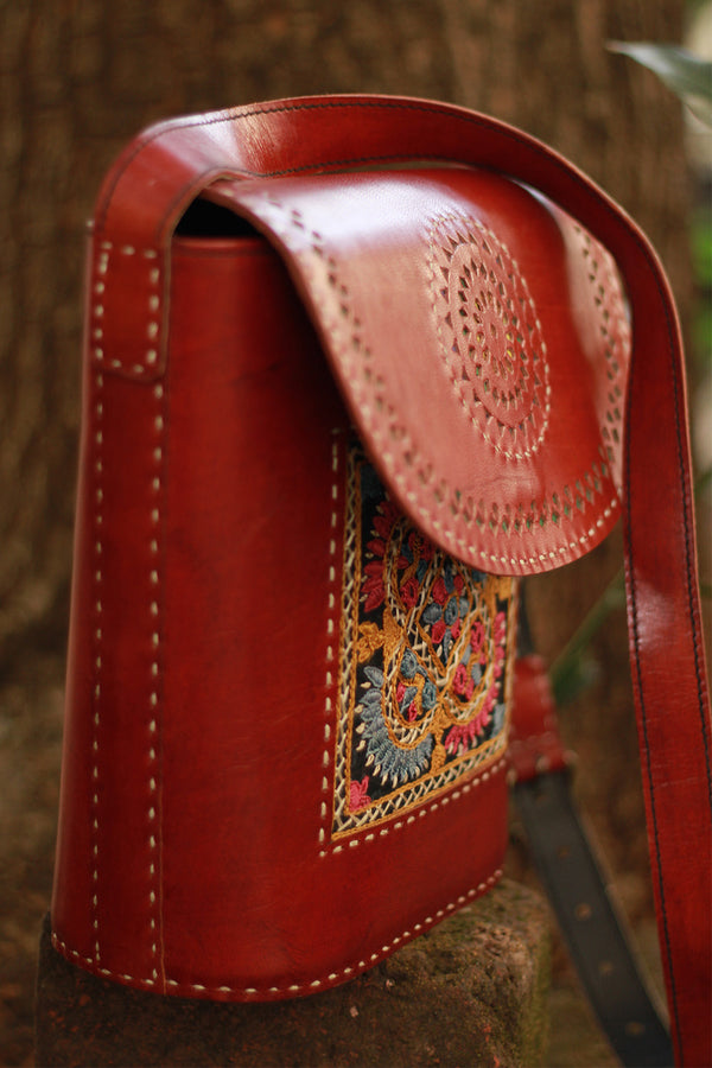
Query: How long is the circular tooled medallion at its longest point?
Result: around 90 millimetres
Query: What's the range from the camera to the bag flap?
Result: Depth: 527 millimetres.
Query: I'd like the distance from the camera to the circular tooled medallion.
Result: 546 millimetres from the camera.
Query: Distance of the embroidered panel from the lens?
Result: Somewhere near 556 millimetres.
